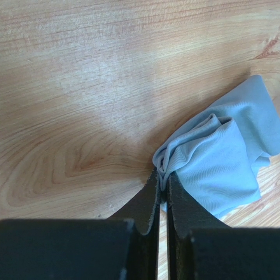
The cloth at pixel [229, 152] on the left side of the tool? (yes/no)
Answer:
No.
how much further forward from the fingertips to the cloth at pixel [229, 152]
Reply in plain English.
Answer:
The fingertips would come level with the cloth at pixel [229, 152] after a forward move of 1.1 centimeters.
